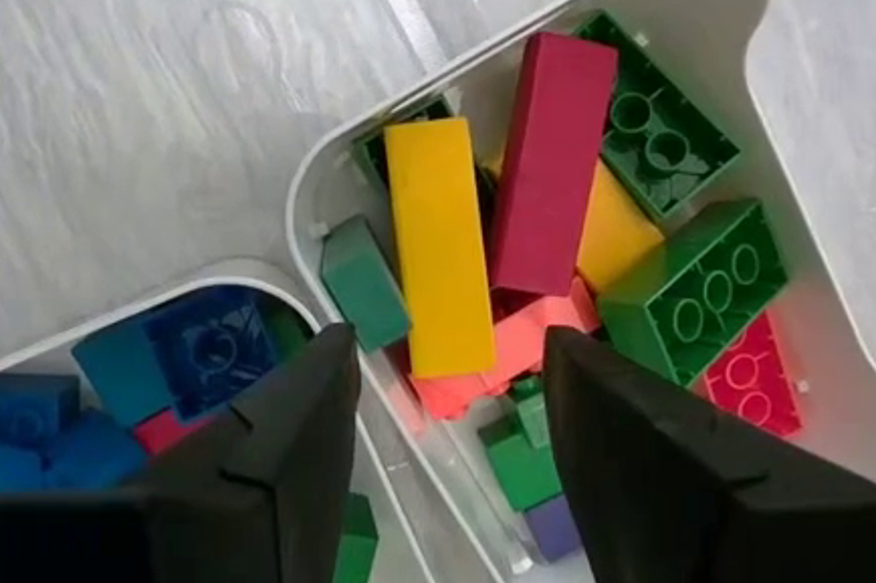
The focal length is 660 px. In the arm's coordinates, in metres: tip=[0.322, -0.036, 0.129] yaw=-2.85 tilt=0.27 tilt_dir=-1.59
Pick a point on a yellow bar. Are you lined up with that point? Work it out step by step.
Yellow bar: at (436, 245)
Spot straight below the gripper: (404, 276)
Error right in the image ≈ 0.009 m
Error up in the image ≈ 0.010 m
Image right, in the arm's axes = (cos(yaw), sin(yaw)) = (cos(-2.85), sin(-2.85)) = (-0.958, -0.287)
Image up, in the arm's axes = (-sin(yaw), cos(yaw)) = (0.287, -0.958)
Move = error right × image right + error up × image up = 0.009 × (-0.958, -0.287) + 0.010 × (0.287, -0.958) = (-0.006, -0.012) m
Goal = tip + move = (0.322, -0.036) + (-0.006, -0.012) = (0.316, -0.048) m
Length of the move = √((-0.006)² + (-0.012)²) = 0.013 m
Lined up (within 0.02 m)? 0.013 < 0.02, so yes
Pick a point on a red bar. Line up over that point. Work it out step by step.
Red bar: at (550, 158)
Spot straight below the gripper: (404, 276)
Error right in the image ≈ 0.043 m
Error up in the image ≈ 0.035 m
Image right, in the arm's axes = (cos(yaw), sin(yaw)) = (cos(-2.85), sin(-2.85)) = (-0.958, -0.287)
Image up, in the arm's axes = (-sin(yaw), cos(yaw)) = (0.287, -0.958)
Move = error right × image right + error up × image up = 0.043 × (-0.958, -0.287) + 0.035 × (0.287, -0.958) = (-0.031, -0.046) m
Goal = tip + move = (0.322, -0.036) + (-0.031, -0.046) = (0.291, -0.082) m
Length of the move = √((-0.031)² + (-0.046)²) = 0.055 m
Lined up before the move (within 0.02 m)? 0.055 ≥ 0.02, so no
